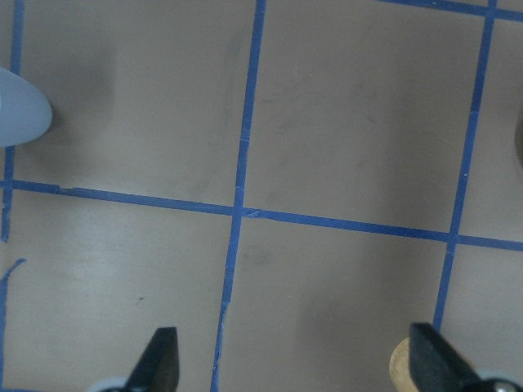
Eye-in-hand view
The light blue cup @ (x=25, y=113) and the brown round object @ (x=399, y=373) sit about 43.1 cm from each other.
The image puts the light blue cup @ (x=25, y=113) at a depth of 33.5 cm.
